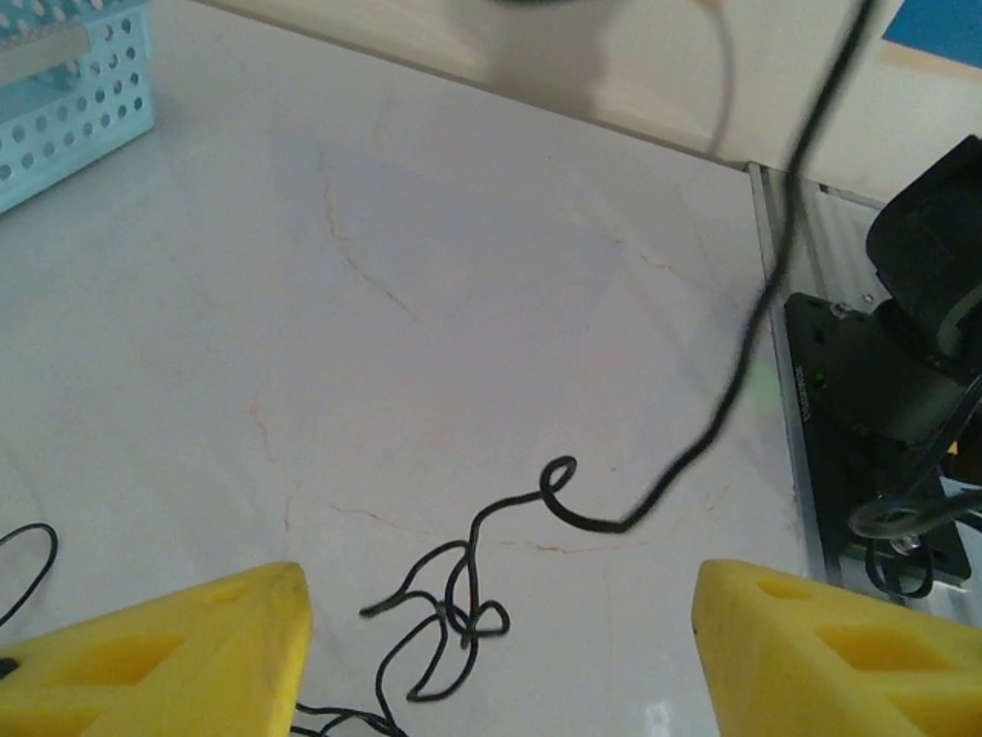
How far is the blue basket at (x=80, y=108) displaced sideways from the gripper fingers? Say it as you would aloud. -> left twenty-four centimetres
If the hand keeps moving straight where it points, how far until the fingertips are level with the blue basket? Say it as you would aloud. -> thirty centimetres
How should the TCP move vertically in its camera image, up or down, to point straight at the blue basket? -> up
